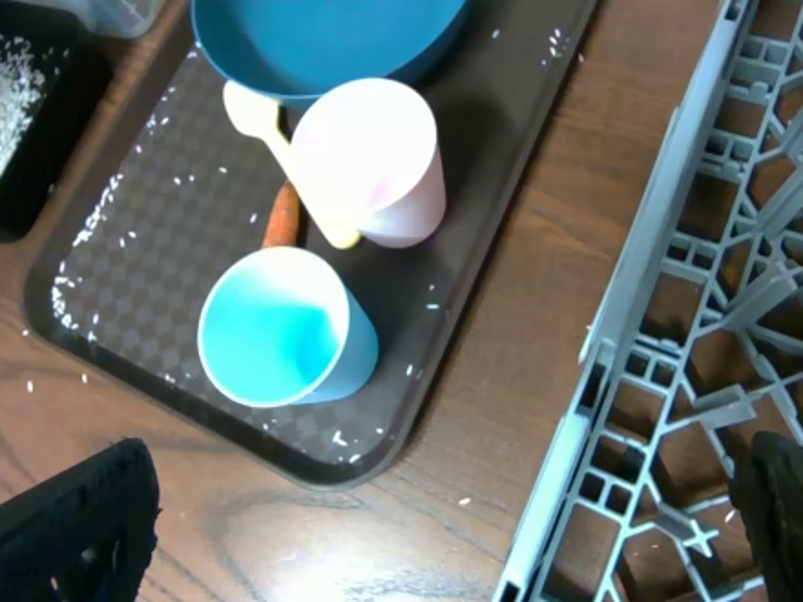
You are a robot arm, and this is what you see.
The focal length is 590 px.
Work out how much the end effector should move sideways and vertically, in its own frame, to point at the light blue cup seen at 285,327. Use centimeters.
Go 8.7cm to the left and 9.9cm down.
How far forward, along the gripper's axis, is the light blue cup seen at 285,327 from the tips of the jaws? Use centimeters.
22.2cm along the approach axis.
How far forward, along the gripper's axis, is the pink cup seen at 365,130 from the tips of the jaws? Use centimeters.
26.2cm along the approach axis.
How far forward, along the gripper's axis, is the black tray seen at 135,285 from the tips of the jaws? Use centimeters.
28.7cm along the approach axis.
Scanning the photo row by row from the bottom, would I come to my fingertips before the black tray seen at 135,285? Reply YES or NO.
YES.
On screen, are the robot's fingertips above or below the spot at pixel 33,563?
The robot's fingertips appear above the spot at pixel 33,563 in the frame.
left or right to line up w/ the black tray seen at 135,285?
Left, no doubt.
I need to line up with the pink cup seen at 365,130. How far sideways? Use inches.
1.6in to the left, roughly.
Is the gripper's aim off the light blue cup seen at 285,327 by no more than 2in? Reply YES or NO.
NO
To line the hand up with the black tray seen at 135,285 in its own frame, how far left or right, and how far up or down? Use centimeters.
Go 20.6cm to the left and 10.4cm down.
